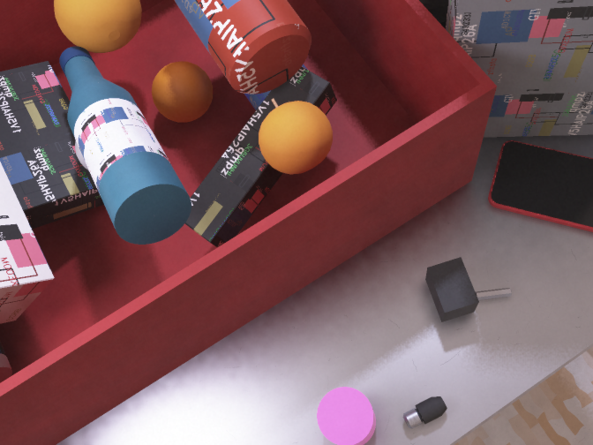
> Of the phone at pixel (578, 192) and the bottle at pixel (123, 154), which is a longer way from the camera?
The phone.
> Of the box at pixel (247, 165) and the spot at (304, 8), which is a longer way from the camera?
The spot at (304, 8).
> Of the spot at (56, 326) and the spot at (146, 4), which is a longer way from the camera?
The spot at (146, 4).
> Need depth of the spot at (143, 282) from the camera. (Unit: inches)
25.2 inches.
